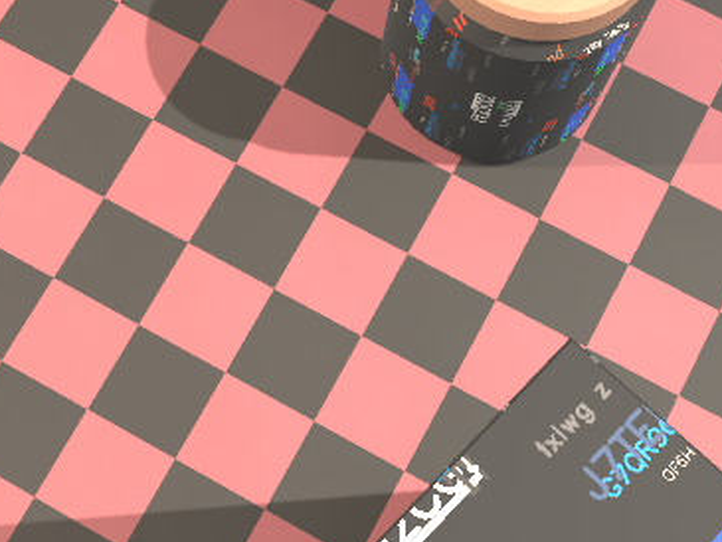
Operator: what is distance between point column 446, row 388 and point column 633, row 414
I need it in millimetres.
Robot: 179
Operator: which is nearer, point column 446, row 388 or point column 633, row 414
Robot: point column 633, row 414
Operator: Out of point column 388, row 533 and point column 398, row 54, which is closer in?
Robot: point column 388, row 533
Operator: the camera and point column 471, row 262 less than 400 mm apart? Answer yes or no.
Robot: no
